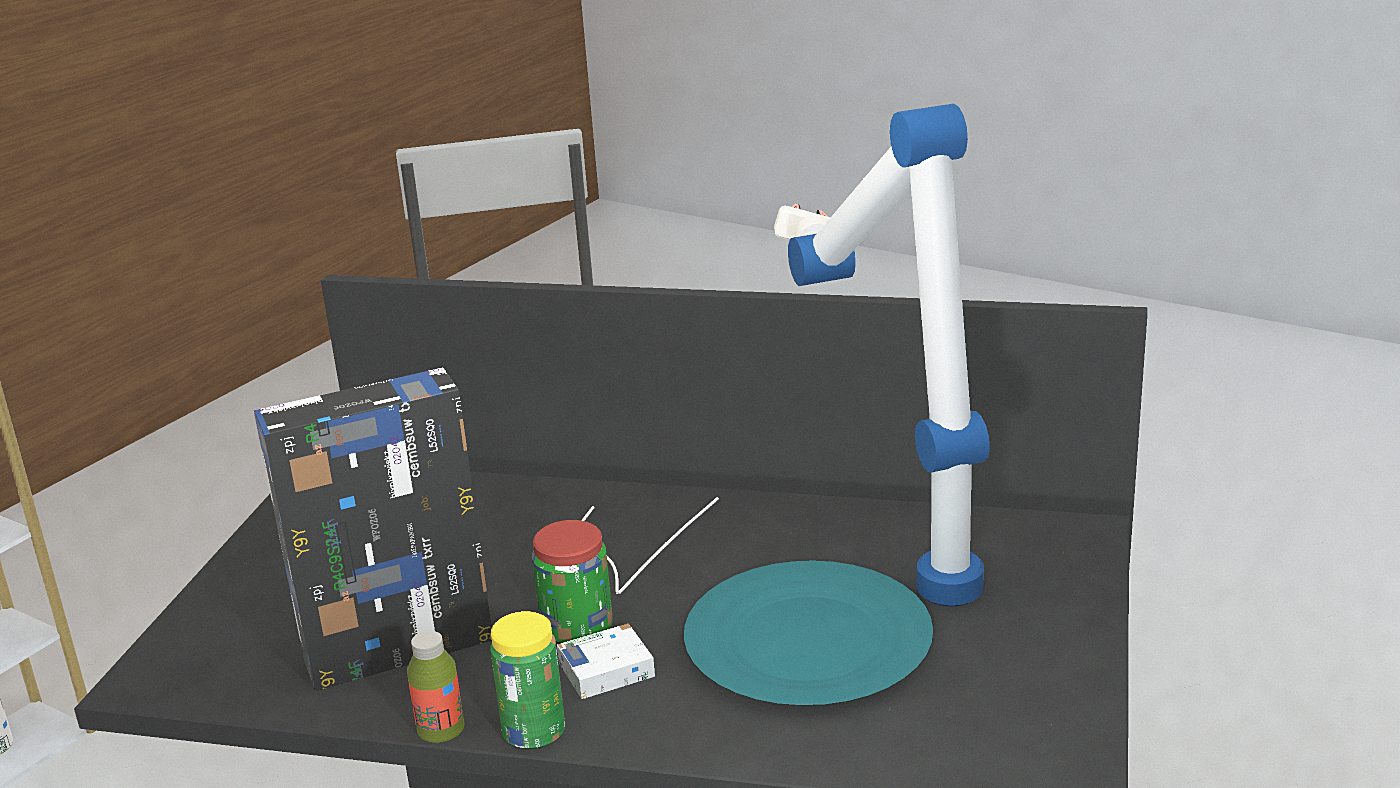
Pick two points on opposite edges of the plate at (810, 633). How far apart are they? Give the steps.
Actual size ≈ 26.2 cm
Edges: (684, 633), (932, 633)
Apparent size = 932 − 684 = 248 px
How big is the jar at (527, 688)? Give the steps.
Actual size ≈ 13.5 cm
Edges: (518, 612), (535, 748)
Apparent size = √((535 − 518)² + (748 − 612)²) = 137 px
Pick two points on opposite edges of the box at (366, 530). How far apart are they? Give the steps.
Actual size ≈ 19.7 cm
Edges: (282, 548), (474, 509)
Apparent size = √((474 − 282)² + (548 − 509)²) = 196 px
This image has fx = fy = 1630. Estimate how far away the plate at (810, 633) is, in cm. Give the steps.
Distance from the camera = focal length × actual size ÷ apparent size = 1630 × 26.2 ÷ 248 = 172.2 cm
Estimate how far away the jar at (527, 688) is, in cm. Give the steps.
Distance from the camera = focal length × actual size ÷ apparent size = 1630 × 13.5 ÷ 137 = 160.6 cm
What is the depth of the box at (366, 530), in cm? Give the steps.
Distance from the camera = focal length × actual size ÷ apparent size = 1630 × 19.7 ÷ 196 = 163.8 cm
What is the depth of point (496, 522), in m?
1.993
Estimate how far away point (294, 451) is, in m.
1.589
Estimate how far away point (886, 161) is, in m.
1.669
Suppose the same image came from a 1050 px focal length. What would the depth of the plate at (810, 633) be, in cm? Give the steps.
Distance from the camera = focal length × actual size ÷ apparent size = 1050 × 26.2 ÷ 248 = 110.9 cm
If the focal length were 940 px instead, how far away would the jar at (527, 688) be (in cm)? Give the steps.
Distance from the camera = focal length × actual size ÷ apparent size = 940 × 13.5 ÷ 137 = 92.6 cm
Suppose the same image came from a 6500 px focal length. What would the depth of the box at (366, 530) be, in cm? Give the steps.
Distance from the camera = focal length × actual size ÷ apparent size = 6500 × 19.7 ÷ 196 = 653.3 cm
